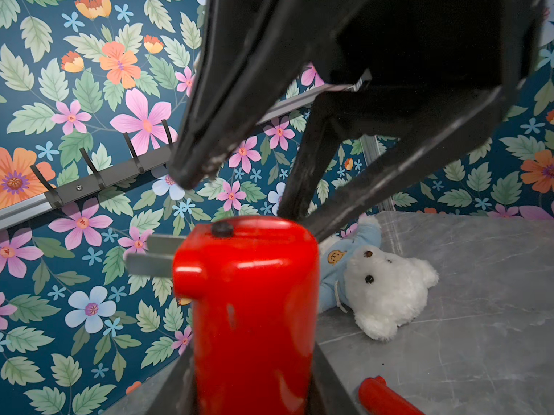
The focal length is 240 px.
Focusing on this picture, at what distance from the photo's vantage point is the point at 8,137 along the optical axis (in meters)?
0.386

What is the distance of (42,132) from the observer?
1.342 feet

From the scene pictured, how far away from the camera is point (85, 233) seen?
44.7 centimetres

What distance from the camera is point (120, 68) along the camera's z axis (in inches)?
18.29

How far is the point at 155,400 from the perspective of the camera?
6.2 centimetres

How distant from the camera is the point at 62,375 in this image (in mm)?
432

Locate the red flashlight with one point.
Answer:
(250, 309)

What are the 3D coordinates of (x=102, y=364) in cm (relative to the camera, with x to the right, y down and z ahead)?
(-35.7, 30.0, 46.5)

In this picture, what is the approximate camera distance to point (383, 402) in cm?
27.9

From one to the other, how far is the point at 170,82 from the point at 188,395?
581mm

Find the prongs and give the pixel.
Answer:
(149, 254)

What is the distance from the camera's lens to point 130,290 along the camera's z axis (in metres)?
0.487

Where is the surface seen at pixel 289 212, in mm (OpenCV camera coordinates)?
(5, 2, 109)

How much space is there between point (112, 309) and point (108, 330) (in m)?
0.040

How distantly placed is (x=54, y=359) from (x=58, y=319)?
2.79 inches

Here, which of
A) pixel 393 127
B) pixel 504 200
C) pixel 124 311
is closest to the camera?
pixel 393 127

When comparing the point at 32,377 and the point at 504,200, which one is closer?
the point at 32,377

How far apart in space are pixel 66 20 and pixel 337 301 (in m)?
0.692
